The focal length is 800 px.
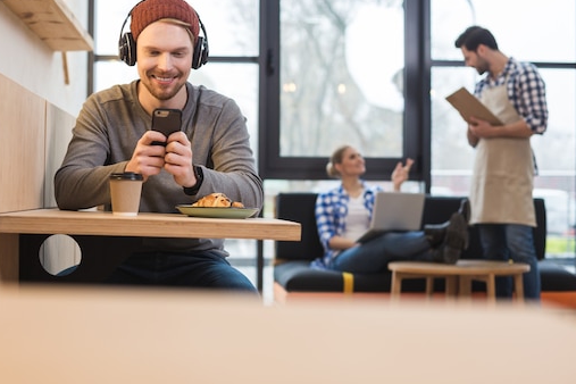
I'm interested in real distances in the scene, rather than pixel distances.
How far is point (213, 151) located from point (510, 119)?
89.4 inches

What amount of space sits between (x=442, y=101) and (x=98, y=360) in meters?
5.27

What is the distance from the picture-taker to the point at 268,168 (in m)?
5.23

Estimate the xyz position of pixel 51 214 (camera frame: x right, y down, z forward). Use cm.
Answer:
(-52, 5, 174)

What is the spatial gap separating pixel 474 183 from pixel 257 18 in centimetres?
195

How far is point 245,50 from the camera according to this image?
5255 millimetres

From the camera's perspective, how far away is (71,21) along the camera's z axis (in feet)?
10.9

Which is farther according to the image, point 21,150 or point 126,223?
point 21,150

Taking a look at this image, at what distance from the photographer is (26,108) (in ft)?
6.30

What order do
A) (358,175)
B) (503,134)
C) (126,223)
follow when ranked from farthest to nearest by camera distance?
(358,175) > (503,134) > (126,223)

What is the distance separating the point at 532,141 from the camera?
18.0 ft

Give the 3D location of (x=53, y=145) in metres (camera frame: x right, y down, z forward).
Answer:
(-0.70, -0.14, 2.36)

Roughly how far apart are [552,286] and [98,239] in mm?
3187

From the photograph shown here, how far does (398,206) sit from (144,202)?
243 cm

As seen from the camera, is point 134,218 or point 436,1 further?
point 436,1

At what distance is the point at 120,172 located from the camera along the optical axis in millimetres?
1842

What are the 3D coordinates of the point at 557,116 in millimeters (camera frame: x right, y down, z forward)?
(1826, -513, 5447)

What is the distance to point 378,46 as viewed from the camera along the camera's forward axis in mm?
5316

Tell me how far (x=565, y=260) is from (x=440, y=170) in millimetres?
1066

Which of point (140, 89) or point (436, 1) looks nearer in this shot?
point (140, 89)

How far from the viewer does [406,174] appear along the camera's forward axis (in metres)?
4.98

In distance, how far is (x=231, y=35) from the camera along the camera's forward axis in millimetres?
5244

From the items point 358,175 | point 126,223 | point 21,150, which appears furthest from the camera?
point 358,175
